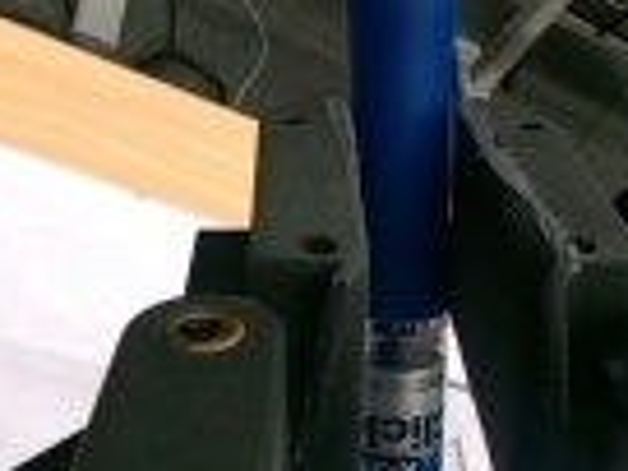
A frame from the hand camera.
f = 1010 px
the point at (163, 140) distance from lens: 45.0 centimeters
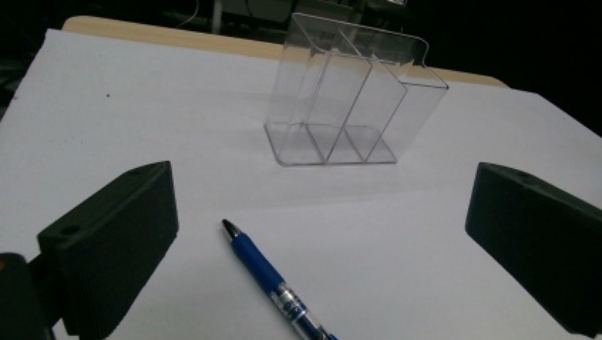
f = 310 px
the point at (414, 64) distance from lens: 27.6 centimeters
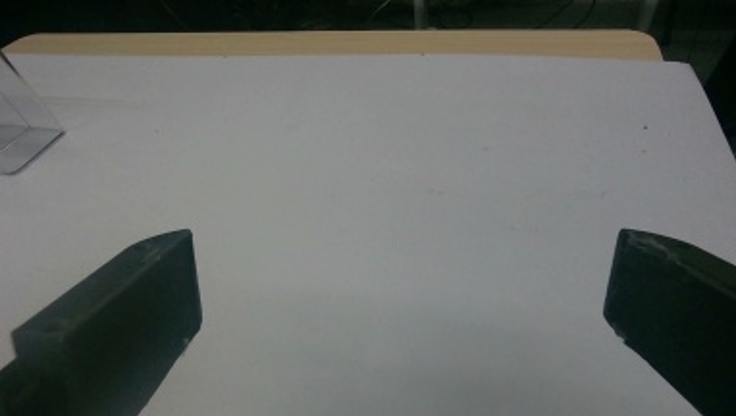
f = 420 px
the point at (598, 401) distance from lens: 16.6 centimeters
